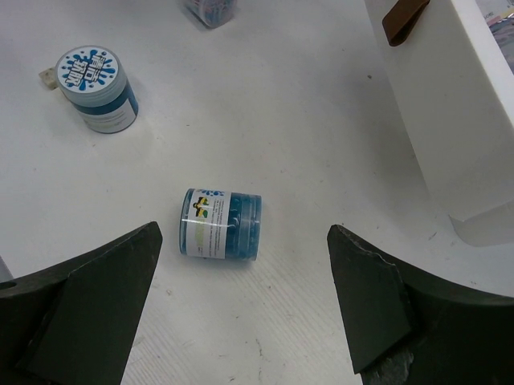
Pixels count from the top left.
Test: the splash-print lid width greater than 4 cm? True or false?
True
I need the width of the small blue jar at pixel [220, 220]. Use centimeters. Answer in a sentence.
That'd be about 6.9 cm.
